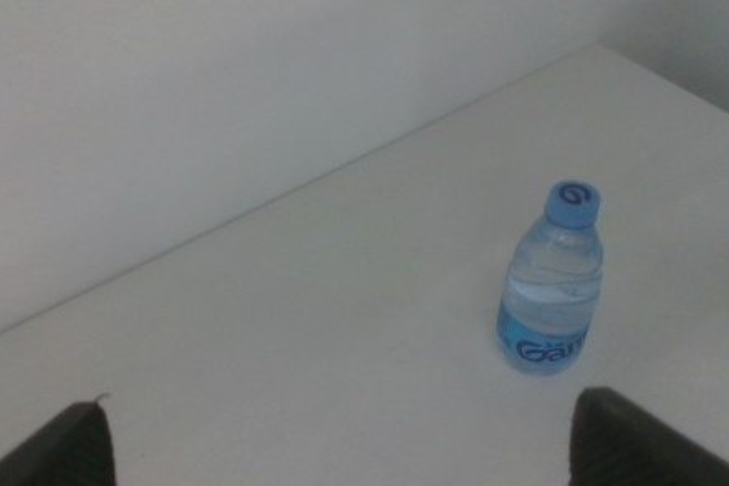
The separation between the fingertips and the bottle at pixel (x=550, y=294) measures 0.407 m.
